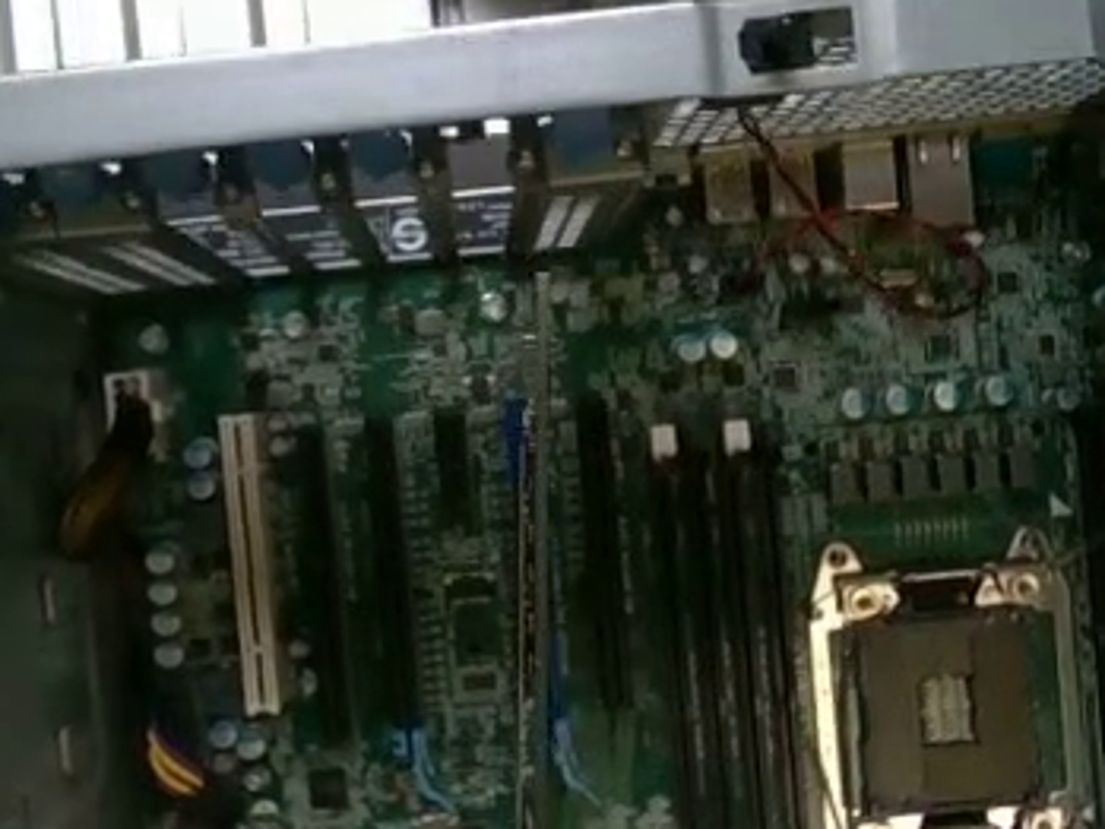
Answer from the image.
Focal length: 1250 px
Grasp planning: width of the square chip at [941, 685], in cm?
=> A grasp on the square chip at [941, 685] requires a jaw opening of about 5.0cm.
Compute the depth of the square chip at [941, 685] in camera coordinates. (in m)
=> The square chip at [941, 685] sits 0.364m from the camera.
